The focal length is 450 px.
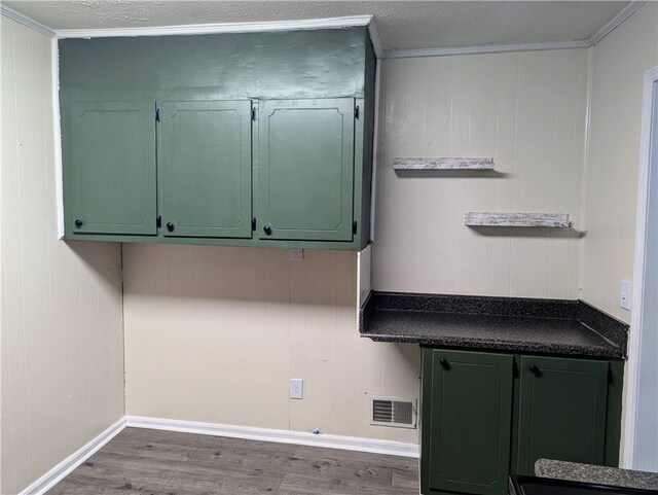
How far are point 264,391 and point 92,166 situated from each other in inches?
62.7

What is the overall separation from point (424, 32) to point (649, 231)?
4.38 ft

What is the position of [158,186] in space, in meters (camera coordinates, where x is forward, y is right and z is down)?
(2.25, -0.85, -0.30)

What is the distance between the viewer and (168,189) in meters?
2.24

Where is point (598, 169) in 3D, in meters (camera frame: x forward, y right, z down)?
(2.20, 1.32, -0.38)

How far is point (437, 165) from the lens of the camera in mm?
2340

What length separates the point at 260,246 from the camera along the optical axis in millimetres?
2211

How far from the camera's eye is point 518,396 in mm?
2037

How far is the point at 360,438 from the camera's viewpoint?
2.64 meters

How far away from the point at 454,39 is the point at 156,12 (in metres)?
1.44

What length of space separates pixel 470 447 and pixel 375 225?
1210 millimetres

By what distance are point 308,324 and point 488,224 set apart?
1158mm

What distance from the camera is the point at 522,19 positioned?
2.04 m

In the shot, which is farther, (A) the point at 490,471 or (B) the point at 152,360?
(B) the point at 152,360

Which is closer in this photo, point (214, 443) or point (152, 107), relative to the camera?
point (152, 107)

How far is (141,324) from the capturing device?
284 cm

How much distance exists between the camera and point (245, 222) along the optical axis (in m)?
2.20

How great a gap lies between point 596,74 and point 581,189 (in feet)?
1.87

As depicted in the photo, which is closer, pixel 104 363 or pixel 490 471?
pixel 490 471

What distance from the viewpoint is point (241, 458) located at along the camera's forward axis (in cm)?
253

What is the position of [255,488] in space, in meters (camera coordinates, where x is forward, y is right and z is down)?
(2.27, -0.37, 1.22)
